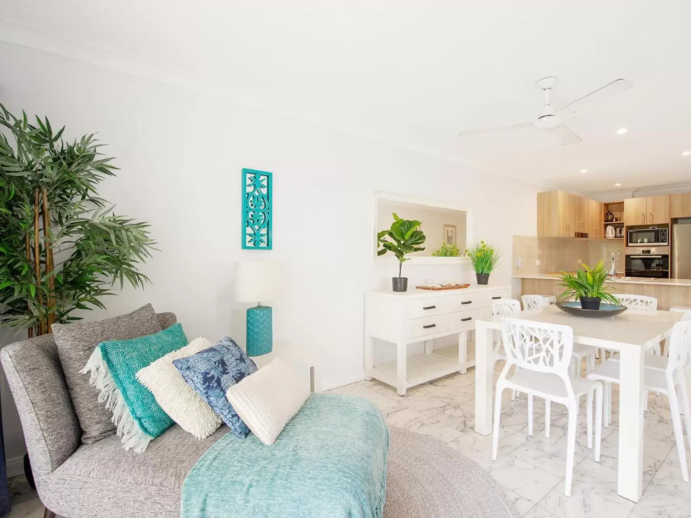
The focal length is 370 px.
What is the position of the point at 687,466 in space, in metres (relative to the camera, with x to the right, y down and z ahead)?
(2.00, 1.21, 2.06)

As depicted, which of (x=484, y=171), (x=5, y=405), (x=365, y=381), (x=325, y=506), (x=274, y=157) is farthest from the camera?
(x=484, y=171)

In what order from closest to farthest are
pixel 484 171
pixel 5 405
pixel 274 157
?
1. pixel 5 405
2. pixel 274 157
3. pixel 484 171

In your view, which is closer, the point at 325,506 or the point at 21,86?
the point at 325,506

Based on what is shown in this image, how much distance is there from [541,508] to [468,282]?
10.2 feet

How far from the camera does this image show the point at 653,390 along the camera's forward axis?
2039 mm

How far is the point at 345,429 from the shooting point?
1.54 m

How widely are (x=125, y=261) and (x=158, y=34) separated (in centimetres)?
128

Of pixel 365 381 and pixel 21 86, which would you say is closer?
pixel 21 86

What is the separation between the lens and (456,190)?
4546 mm

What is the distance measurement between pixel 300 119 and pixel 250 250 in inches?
47.7

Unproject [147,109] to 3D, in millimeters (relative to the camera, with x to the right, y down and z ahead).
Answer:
(-1298, -981, 2484)

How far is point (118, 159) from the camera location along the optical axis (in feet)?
7.81

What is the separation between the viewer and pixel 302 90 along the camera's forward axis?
277 centimetres

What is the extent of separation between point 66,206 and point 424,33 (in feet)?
7.09

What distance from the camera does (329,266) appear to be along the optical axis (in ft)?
11.0

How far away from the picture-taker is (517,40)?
2.04 meters

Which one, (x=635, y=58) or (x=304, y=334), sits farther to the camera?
(x=304, y=334)

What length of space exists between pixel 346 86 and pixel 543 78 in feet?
4.48

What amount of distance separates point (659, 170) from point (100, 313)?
663 cm

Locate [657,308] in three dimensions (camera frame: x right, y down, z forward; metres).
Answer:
(3.69, 0.59, 4.18)

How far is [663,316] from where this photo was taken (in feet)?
8.73

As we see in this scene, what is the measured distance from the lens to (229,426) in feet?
5.16
